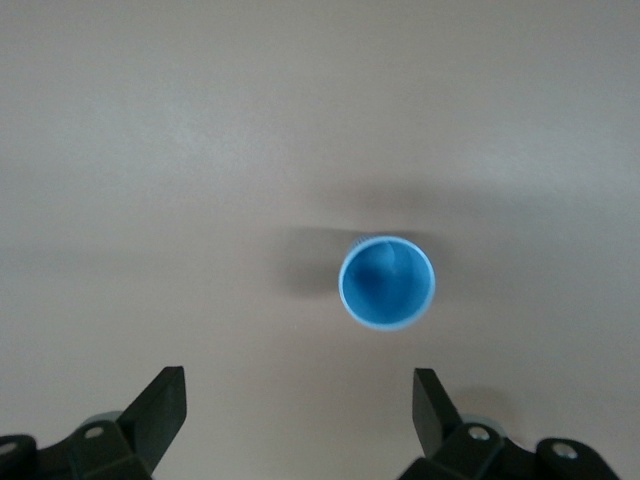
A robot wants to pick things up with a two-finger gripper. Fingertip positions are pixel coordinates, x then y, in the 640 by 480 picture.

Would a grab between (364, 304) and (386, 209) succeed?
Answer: No

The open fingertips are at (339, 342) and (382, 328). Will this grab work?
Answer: No

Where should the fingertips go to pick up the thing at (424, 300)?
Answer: [[346, 315], [436, 281]]

